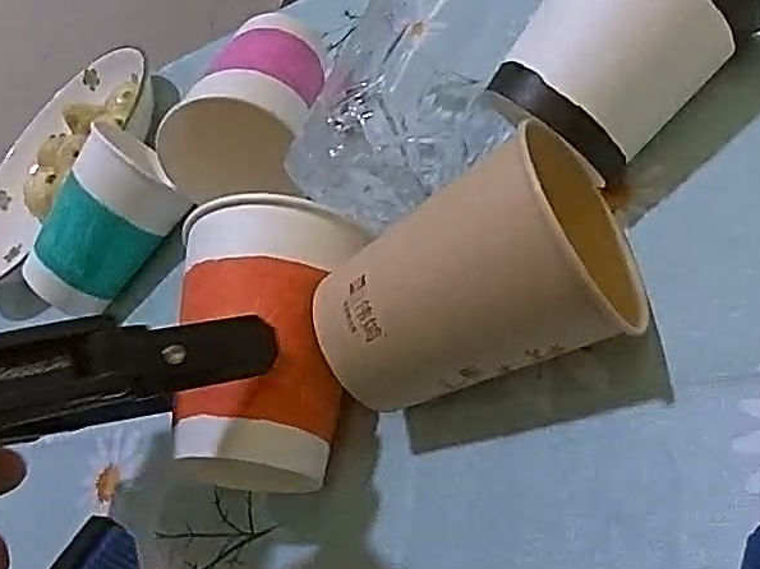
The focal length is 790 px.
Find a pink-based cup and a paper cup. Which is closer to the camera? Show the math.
Pink-based cup: pixel (233, 128), depth: about 32.8 cm
Paper cup: pixel (516, 267), depth: about 20.2 cm
Comparison: 20.2 < 32.8
Answer: paper cup
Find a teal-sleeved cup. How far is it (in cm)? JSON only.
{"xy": [119, 203], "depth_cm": 36.9}
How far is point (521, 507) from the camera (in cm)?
22.9
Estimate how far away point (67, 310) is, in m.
0.387
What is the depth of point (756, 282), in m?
0.223
